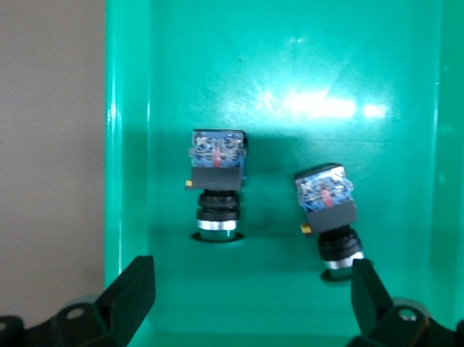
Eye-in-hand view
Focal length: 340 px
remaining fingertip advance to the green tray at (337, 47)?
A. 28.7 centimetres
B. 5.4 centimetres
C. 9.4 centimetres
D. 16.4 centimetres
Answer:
C.
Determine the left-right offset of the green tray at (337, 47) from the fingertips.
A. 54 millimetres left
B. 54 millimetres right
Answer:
B.
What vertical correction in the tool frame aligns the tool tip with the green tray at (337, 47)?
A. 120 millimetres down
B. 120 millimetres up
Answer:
B.
